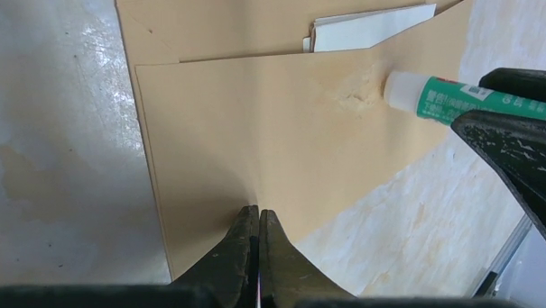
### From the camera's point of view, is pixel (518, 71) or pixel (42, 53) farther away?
pixel (518, 71)

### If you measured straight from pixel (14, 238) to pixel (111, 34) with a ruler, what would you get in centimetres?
about 5.6cm

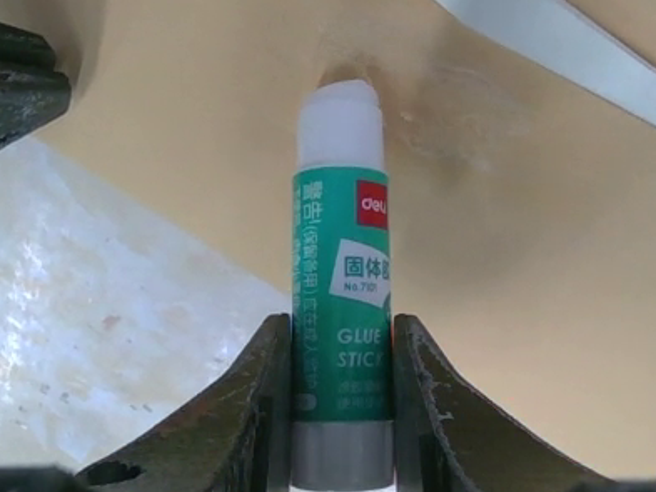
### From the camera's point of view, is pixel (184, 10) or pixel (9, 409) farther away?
pixel (9, 409)

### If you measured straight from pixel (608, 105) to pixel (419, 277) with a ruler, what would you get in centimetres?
about 5.9cm

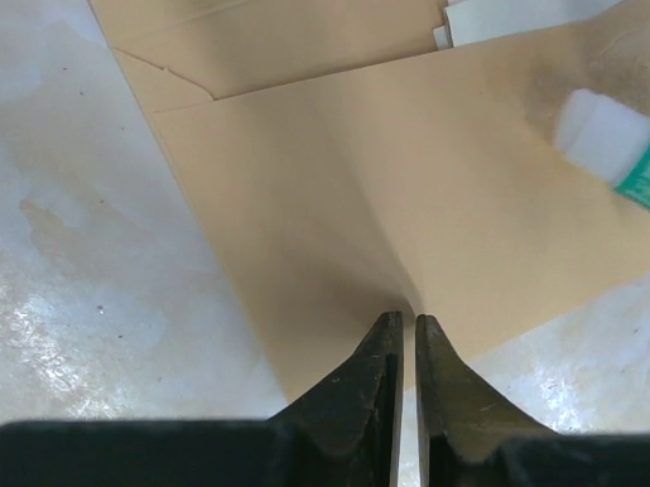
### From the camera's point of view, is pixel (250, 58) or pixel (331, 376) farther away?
pixel (250, 58)

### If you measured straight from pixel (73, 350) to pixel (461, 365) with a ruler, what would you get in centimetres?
about 9.2cm

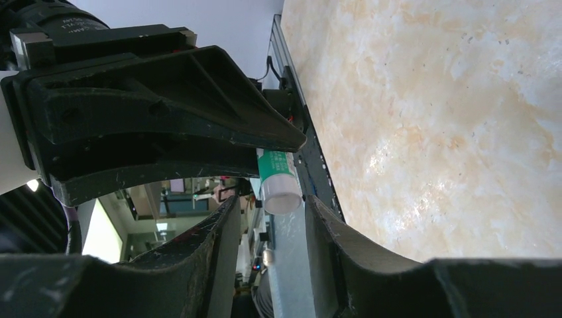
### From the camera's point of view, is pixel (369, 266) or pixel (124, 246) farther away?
pixel (124, 246)

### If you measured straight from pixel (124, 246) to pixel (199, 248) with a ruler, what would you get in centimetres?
about 508.0cm

